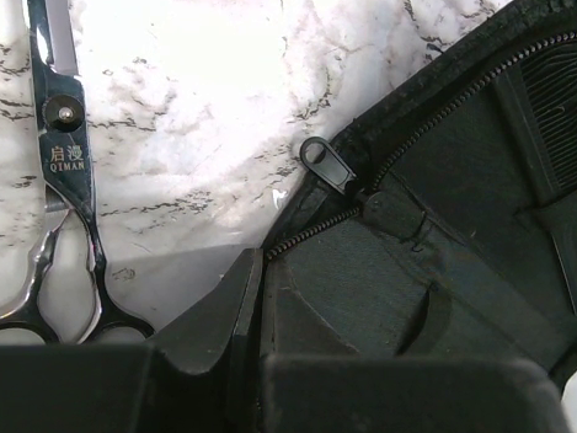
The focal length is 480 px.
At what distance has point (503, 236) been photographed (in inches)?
7.63

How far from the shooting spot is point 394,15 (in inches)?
6.38

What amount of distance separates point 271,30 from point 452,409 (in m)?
0.127

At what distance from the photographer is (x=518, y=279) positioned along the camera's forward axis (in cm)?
21.3

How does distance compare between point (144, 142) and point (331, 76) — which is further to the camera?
point (331, 76)

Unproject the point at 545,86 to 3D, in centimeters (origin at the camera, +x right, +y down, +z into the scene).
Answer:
(7.8, -4.0, 14.6)

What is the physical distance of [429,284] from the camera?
0.194 metres

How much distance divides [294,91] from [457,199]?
7.3cm

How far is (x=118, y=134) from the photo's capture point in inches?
4.84

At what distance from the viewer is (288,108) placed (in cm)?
14.8

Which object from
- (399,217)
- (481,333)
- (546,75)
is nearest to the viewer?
(546,75)

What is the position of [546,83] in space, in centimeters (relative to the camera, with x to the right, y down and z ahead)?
(7.8, -4.1, 14.6)

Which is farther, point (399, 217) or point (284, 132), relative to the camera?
point (399, 217)

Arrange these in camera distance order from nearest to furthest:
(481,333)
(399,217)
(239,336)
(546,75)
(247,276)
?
(239,336)
(247,276)
(546,75)
(399,217)
(481,333)

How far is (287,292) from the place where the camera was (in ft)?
0.357

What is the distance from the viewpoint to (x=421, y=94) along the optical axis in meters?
0.141

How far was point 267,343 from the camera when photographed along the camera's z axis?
0.082 metres

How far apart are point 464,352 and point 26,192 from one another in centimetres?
19.1

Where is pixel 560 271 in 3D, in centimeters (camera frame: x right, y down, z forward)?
(11.9, 2.4, 21.2)

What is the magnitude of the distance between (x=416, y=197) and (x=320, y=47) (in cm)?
6.2

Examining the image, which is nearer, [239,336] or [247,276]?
[239,336]

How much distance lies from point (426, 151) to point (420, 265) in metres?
0.049

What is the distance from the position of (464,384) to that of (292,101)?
125 mm
